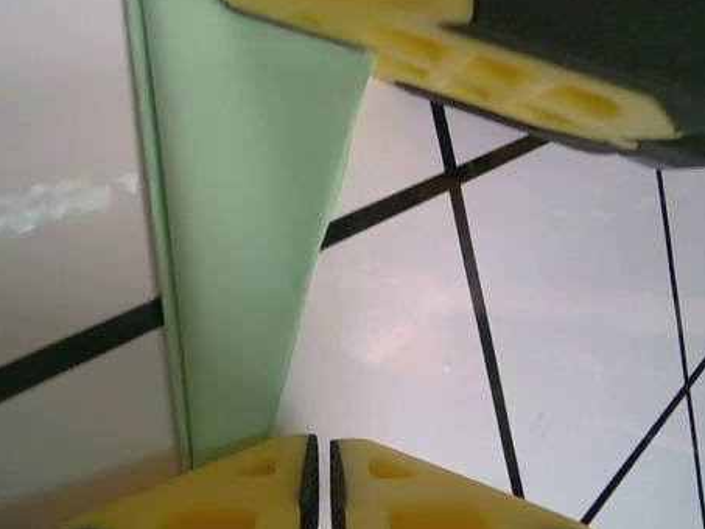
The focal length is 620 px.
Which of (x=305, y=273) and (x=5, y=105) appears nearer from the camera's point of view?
(x=5, y=105)

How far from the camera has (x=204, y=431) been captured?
87mm

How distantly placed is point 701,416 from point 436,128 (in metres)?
0.170

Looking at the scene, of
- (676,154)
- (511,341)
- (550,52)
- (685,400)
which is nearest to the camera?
(550,52)

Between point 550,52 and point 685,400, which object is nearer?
point 550,52

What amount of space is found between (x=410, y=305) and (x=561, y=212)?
0.059 meters

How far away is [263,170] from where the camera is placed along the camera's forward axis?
9.1 cm

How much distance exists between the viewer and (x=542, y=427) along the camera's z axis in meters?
0.151

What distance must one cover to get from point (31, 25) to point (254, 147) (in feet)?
0.109

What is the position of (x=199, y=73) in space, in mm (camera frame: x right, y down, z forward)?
(-21, -27, 83)

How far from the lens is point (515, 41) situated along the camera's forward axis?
62 millimetres

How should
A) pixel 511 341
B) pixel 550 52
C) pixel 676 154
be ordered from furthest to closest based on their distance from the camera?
pixel 511 341 → pixel 676 154 → pixel 550 52

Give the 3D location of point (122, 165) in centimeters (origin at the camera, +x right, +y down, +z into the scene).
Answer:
(-3.0, -1.3, 7.8)

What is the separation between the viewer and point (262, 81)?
0.090m

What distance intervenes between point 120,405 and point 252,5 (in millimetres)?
56

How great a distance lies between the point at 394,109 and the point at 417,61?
0.029 metres

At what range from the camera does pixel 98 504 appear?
0.255 ft

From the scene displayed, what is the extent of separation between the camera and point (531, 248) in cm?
14.6

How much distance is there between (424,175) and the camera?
4.67 inches

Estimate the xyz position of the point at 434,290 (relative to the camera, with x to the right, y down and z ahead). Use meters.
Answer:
(0.016, 0.005, 0.122)

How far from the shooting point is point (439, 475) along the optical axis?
0.079 meters

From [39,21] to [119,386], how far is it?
4.6 cm
